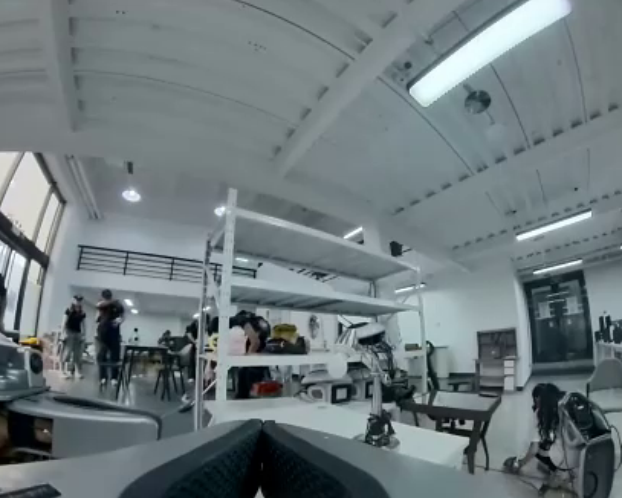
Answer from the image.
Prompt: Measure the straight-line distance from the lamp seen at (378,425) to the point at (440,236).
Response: about 4.05 m

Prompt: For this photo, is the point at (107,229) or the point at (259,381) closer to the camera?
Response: the point at (259,381)

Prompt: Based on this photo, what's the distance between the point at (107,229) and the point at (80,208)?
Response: about 1.08 m

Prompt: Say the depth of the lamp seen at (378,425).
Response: about 0.53 m

